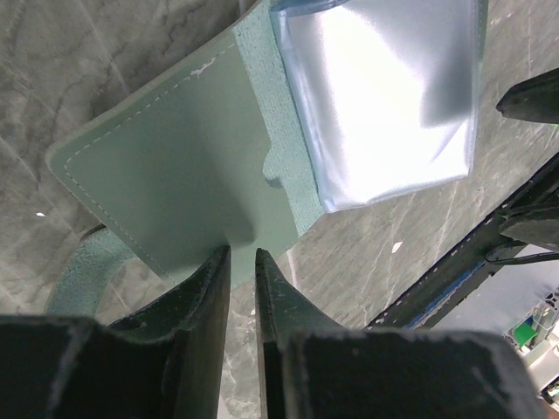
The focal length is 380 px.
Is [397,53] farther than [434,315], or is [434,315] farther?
[434,315]

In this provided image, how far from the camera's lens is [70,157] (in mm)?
102

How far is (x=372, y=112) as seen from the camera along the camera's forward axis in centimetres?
13.7

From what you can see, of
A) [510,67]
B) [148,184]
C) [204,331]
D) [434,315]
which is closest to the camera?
[204,331]

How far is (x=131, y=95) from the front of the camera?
0.105m

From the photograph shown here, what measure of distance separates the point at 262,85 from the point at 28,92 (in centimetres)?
6.7

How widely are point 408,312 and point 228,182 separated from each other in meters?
0.269

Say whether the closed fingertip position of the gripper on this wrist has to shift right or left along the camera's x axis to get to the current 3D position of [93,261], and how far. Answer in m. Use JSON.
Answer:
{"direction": "left", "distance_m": 0.052}

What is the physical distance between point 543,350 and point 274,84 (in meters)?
1.031

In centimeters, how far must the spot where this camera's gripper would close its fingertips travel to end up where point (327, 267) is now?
8.7

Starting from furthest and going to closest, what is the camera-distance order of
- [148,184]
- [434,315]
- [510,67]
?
1. [434,315]
2. [510,67]
3. [148,184]

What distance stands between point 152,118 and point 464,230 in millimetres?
270

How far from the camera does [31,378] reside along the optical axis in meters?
0.030

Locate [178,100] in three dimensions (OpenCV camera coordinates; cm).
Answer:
(-3.0, -3.2, 11.0)

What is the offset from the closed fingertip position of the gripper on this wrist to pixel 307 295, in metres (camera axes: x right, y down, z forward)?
(0.032, 0.034, 0.082)

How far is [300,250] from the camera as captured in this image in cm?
19.8

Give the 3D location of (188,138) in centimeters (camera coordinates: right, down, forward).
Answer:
(-2.9, -2.2, 11.7)

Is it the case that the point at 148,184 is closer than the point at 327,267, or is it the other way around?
the point at 148,184

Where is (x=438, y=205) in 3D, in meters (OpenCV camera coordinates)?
(0.105, -0.003, 0.255)

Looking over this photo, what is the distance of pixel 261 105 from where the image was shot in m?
0.127

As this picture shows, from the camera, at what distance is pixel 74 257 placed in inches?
4.96

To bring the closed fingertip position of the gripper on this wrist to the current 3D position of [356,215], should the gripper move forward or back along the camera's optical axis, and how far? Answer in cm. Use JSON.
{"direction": "forward", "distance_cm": 5.9}

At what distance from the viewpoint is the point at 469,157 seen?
16.0cm

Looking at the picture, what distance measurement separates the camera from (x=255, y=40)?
114mm

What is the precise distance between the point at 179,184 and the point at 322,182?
0.063m

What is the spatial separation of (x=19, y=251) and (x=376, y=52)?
0.131m
